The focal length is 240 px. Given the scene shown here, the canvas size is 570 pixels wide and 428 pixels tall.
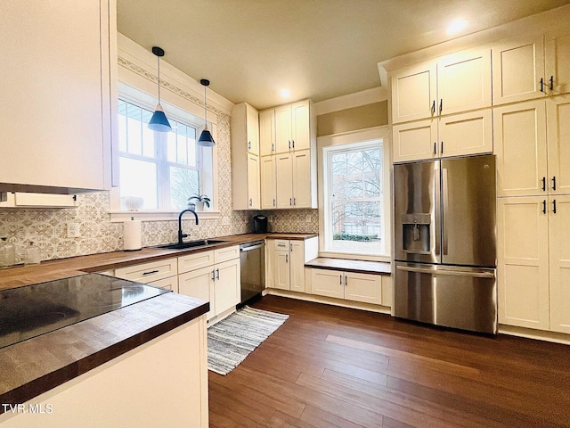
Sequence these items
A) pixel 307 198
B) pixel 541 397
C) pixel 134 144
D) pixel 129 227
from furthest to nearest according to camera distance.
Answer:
1. pixel 307 198
2. pixel 134 144
3. pixel 129 227
4. pixel 541 397

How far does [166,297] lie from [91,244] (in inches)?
64.0

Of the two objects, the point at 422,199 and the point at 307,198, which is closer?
the point at 422,199

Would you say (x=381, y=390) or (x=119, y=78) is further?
(x=119, y=78)

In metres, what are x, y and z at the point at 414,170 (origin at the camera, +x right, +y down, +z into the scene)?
(1.37, -0.46, 2.52)

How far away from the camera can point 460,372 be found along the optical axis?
69.9 inches

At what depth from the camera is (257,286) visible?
3275mm

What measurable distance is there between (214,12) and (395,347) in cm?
324

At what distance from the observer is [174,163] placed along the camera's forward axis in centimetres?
295

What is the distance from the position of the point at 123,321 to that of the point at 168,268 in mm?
1445

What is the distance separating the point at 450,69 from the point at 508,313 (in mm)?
2439

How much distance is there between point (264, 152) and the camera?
379 cm

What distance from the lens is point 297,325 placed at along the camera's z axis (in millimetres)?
2545

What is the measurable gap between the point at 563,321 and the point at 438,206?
1365 mm

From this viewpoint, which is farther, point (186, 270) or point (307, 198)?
point (307, 198)

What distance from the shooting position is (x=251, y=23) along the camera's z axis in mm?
2080

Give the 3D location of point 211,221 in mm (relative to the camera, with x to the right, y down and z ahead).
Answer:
(-1008, 104, 3277)

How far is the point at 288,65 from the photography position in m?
2.69

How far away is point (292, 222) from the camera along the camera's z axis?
3982 mm

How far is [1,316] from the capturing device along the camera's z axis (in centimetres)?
78

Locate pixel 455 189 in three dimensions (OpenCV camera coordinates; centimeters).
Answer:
(167, -24, 234)

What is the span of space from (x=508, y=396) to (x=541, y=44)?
283 centimetres

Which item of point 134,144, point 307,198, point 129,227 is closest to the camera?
point 129,227
